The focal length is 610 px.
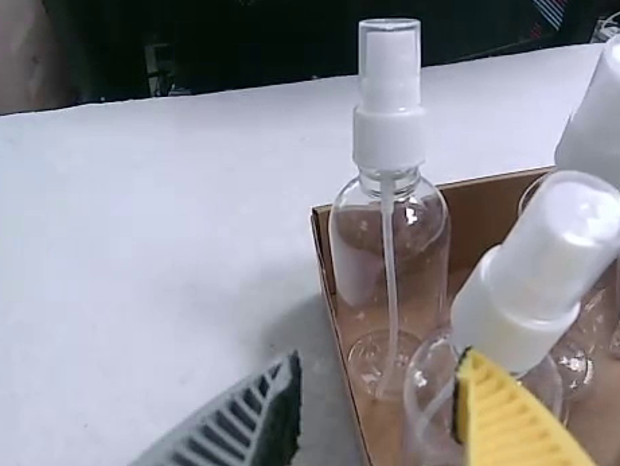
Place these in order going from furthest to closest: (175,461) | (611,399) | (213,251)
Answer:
1. (213,251)
2. (611,399)
3. (175,461)

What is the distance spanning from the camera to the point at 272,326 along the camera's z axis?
301 millimetres

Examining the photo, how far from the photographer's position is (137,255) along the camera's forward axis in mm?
353

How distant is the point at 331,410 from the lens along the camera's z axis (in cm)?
26.1

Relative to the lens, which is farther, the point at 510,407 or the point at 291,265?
the point at 291,265

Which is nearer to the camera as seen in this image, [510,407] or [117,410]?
[510,407]

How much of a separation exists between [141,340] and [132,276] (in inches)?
1.90

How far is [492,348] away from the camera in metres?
0.136

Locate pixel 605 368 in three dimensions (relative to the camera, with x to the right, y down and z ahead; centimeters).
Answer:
(13.0, 5.9, 25.9)

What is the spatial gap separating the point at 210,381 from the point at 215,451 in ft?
0.629

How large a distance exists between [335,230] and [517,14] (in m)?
0.526

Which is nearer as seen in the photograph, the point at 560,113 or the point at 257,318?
the point at 257,318

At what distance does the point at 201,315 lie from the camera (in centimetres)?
31.2

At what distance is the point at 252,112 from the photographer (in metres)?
0.464

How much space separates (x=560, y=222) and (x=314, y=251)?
0.233 m

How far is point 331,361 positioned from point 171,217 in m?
0.150

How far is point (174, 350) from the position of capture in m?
0.296

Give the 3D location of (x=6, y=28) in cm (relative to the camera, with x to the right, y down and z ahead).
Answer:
(-59.7, -40.1, 124.3)

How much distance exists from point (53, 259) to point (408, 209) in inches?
9.33

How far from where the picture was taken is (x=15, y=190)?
0.414m

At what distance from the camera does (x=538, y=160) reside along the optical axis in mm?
383

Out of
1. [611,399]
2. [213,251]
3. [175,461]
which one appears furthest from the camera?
[213,251]

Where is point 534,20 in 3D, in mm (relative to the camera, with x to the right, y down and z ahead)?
(244, -231, 649)
